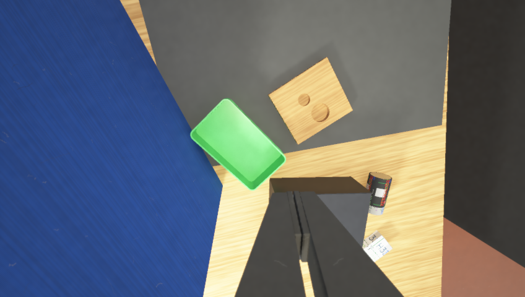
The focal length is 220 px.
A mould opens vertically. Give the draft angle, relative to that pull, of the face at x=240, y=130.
90°
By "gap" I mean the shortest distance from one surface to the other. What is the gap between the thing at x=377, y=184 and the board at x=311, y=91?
4.2 inches
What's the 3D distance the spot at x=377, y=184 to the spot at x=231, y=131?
9.3 inches
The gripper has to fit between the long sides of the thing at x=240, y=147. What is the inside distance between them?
2.6 inches
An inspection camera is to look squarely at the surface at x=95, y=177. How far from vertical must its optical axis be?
90°
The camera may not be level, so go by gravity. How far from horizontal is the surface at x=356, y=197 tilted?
0°
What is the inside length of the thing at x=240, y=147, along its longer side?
4.6 inches
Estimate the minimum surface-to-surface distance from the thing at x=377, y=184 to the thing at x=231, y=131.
5.7 inches
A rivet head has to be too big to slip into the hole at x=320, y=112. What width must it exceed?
1.1 inches
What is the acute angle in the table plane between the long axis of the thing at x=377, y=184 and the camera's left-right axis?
85°
